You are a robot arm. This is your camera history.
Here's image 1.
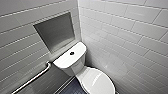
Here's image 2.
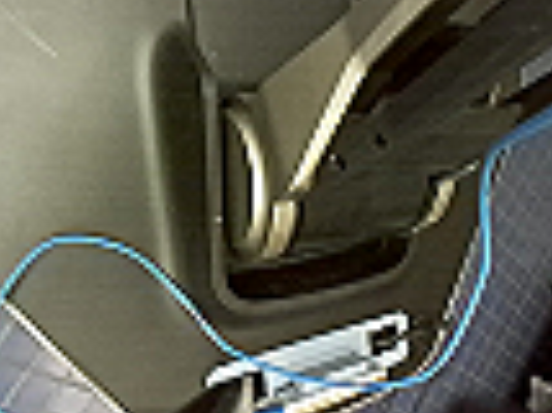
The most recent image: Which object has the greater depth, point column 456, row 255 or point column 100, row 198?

point column 456, row 255

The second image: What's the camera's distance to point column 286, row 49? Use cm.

43.6cm

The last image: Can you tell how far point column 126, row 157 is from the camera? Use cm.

34.5cm

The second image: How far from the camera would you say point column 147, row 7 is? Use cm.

34.9cm

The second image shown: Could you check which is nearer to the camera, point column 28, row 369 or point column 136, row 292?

point column 136, row 292

